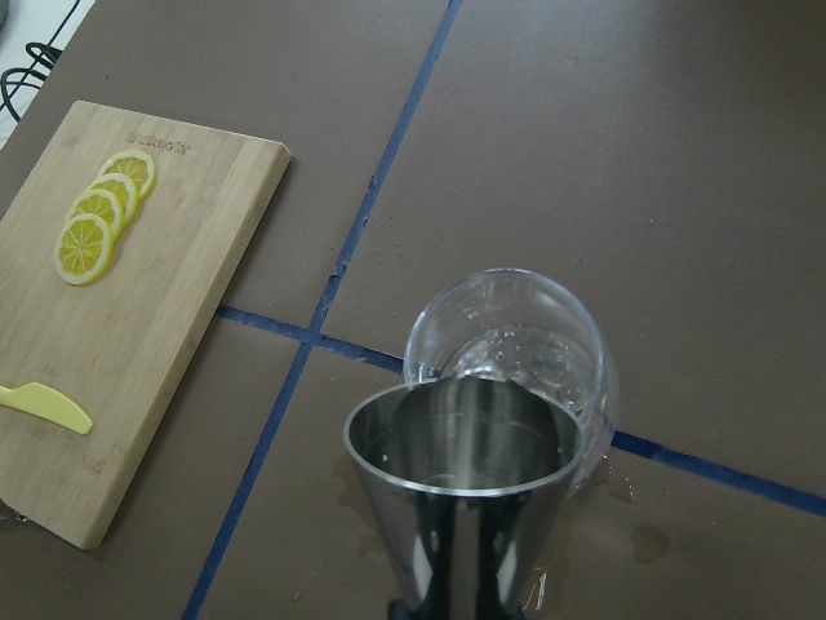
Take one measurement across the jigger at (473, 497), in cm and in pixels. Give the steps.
True size ≈ 5.7 cm
Endpoints: (368, 497), (564, 497)
Size in pixels = 564 − 368 = 196 px
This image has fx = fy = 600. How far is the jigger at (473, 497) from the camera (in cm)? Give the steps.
Depth = focal length × true size / size in pixels = 600 × 5.7 / 196 = 17.4 cm
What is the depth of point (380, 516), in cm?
17.8
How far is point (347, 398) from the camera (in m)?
0.411
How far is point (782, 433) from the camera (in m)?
0.338
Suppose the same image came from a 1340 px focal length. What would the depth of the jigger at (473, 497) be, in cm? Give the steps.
Depth = focal length × true size / size in pixels = 1340 × 5.7 / 196 = 39.0 cm
